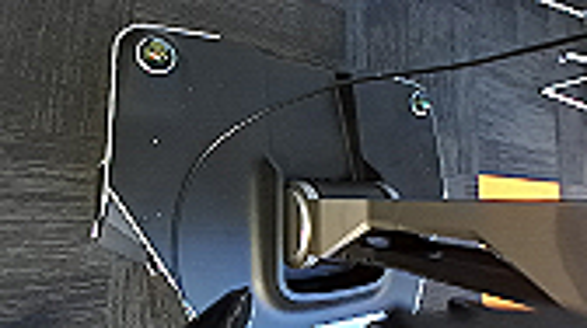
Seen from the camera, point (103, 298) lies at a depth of 0.621 m.
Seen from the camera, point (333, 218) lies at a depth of 0.379 m.
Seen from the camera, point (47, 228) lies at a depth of 0.589 m.
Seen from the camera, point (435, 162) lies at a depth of 0.697 m.
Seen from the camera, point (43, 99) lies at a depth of 0.601 m.
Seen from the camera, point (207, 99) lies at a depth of 0.474 m.
